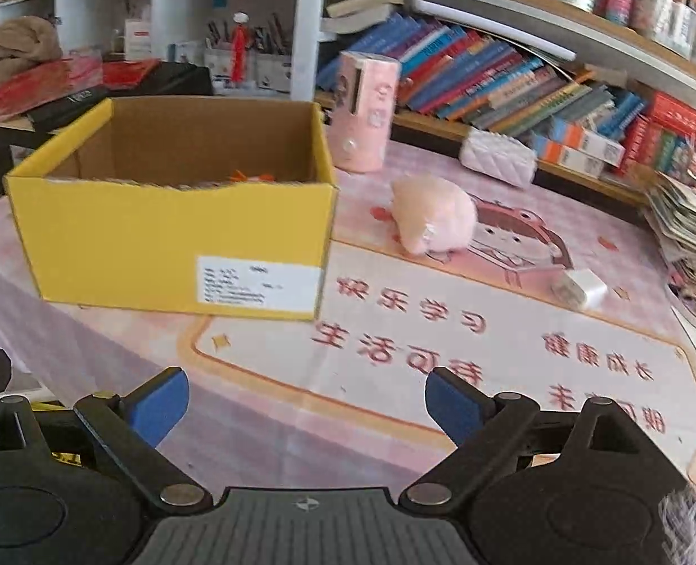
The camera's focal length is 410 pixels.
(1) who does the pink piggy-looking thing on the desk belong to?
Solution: can't tell from the photo
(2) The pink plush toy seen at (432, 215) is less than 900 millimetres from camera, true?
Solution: Yes.
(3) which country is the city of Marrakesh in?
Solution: Morocco
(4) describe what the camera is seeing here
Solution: A gripper with blue pads faces a desk with a pink printed cover, holding an open yellow box, a pink cylinder, a plump pink object and a few small white items, with shelves of books behind.
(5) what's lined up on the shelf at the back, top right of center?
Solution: a row of books
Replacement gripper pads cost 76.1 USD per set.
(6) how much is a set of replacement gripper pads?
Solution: A set costs 76.1 USD.
